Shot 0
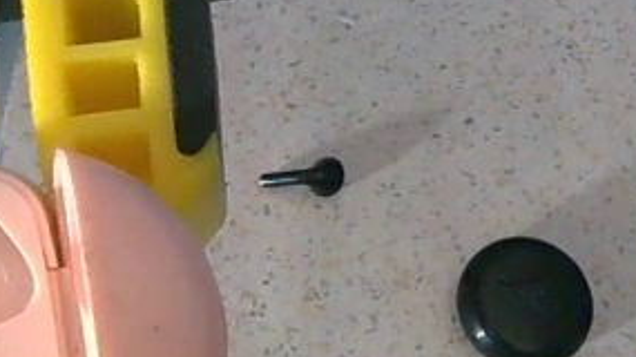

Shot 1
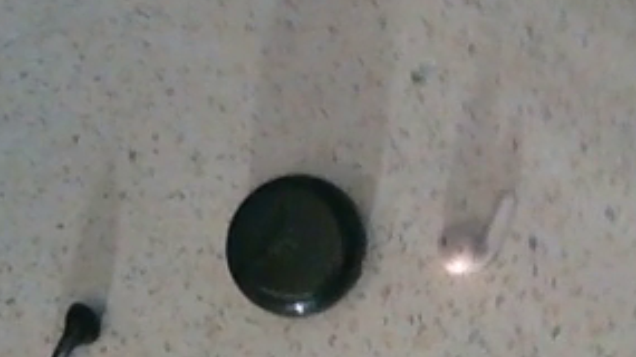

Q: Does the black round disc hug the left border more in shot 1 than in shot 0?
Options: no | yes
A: yes
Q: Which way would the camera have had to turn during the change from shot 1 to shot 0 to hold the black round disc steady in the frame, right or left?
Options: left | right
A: right
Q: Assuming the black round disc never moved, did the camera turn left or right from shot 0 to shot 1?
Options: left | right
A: right
